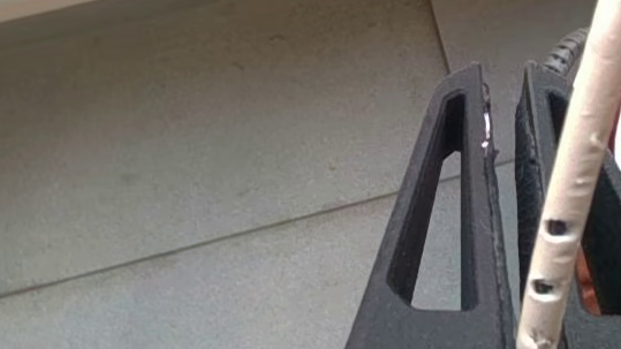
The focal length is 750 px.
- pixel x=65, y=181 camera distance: 80.2 cm.
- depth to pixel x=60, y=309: 79.7 cm.
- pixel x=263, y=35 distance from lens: 78.6 cm.
